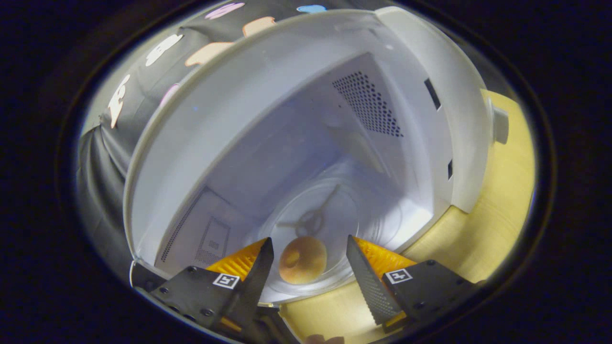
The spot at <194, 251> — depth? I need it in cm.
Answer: around 16.2 centimeters
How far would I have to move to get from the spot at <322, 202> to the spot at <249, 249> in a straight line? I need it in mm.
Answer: around 166 millimeters
